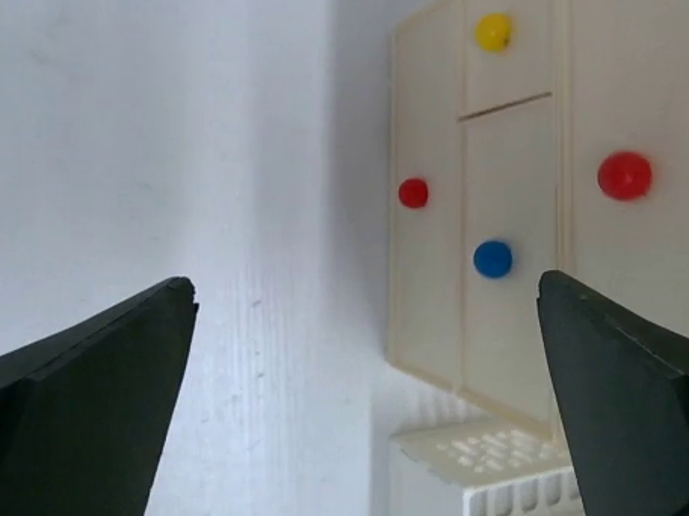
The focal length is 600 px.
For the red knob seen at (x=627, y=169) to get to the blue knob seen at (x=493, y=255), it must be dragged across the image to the left.
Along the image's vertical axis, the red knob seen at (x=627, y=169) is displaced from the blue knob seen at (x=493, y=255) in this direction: up.
